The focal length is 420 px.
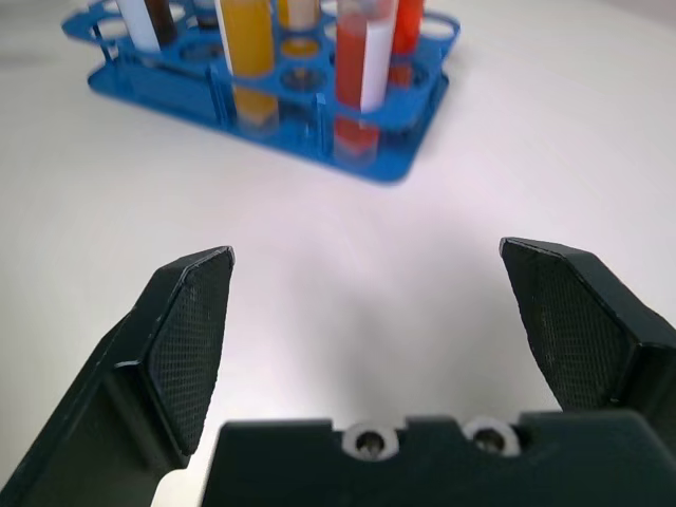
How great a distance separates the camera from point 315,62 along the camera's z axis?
0.817 feet

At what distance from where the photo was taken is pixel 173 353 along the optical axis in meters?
0.07

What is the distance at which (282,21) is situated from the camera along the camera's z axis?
10.62 inches

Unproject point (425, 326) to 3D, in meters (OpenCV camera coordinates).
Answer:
(0.043, 0.035, 0.196)

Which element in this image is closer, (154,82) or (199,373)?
(199,373)

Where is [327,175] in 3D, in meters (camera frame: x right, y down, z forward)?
(-0.004, -0.047, 0.256)

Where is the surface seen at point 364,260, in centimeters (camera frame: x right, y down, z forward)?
(1.6, 0.4, 21.8)

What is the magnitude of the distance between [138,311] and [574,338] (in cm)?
7.5

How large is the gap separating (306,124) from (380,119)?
7.0 cm

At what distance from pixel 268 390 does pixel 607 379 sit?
13.9cm

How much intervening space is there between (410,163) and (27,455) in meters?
0.24

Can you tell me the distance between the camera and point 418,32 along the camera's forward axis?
0.828ft

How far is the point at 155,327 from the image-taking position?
64 millimetres

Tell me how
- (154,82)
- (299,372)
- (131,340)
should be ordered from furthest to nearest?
(154,82) → (299,372) → (131,340)

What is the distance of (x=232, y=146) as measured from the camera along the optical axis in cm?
26.9

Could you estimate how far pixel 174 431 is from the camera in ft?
0.22

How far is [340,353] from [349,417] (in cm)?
2.8

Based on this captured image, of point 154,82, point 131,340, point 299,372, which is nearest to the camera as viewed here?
point 131,340

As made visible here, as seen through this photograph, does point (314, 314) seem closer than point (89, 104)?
Yes

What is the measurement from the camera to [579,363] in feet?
0.24

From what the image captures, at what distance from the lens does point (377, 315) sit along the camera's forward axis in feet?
0.65

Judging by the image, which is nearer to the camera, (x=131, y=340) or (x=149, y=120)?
(x=131, y=340)

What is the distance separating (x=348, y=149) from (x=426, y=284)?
0.09 metres
